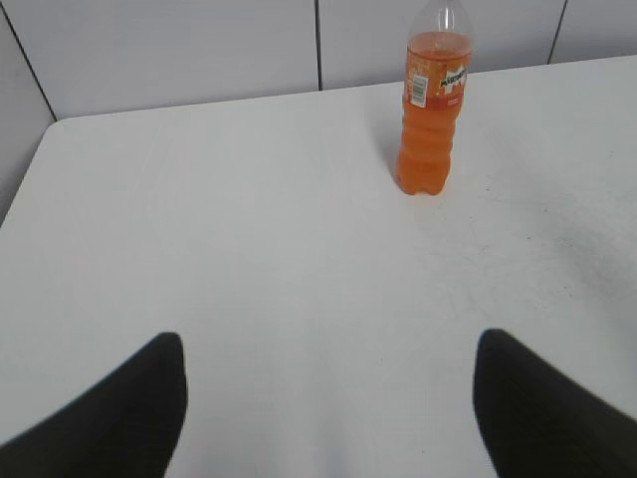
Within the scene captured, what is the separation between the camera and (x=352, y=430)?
0.36 meters

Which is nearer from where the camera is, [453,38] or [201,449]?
[201,449]

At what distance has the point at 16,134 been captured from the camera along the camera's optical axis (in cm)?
64.9

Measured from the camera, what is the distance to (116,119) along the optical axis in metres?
0.71

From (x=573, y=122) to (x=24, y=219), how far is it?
0.69 metres

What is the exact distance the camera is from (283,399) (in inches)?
14.91

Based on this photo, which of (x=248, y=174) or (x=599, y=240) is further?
(x=248, y=174)

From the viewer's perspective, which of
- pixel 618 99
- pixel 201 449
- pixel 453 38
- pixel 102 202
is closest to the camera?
pixel 201 449

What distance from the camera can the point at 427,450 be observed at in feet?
1.14

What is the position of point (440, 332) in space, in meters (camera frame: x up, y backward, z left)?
(-0.093, -0.418, -0.104)

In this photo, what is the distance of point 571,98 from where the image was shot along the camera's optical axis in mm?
701

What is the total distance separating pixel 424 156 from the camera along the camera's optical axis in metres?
0.53

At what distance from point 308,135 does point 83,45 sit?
33.0 centimetres

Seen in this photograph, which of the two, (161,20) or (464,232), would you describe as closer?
(464,232)

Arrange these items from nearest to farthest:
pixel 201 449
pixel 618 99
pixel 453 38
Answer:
pixel 201 449
pixel 453 38
pixel 618 99

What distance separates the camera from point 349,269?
47.5 cm

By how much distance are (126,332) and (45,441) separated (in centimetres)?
38.8

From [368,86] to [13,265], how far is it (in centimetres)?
53.0

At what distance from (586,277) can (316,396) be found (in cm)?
27.4

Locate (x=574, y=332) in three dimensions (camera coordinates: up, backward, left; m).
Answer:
(-0.091, -0.412, -0.214)

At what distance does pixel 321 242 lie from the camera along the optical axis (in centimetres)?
50.5

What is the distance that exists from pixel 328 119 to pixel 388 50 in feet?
0.55

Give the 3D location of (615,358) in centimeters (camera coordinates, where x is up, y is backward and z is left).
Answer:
(-10.7, -39.2, -23.6)
